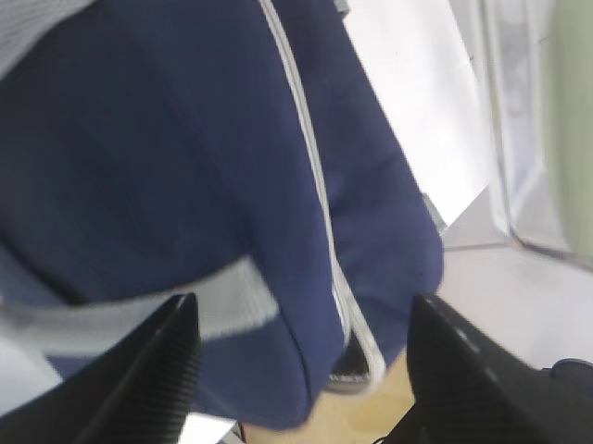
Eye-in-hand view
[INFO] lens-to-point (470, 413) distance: 3.3 inches.
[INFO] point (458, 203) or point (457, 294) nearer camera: Point (458, 203).
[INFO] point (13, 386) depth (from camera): 10.5 inches.
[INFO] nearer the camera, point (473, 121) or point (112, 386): Point (112, 386).
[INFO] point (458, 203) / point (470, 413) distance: 23.4 inches.
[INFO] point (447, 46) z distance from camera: 26.9 inches.
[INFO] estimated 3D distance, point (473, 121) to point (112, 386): 28.6 inches.
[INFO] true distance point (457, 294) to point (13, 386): 37.0 inches.
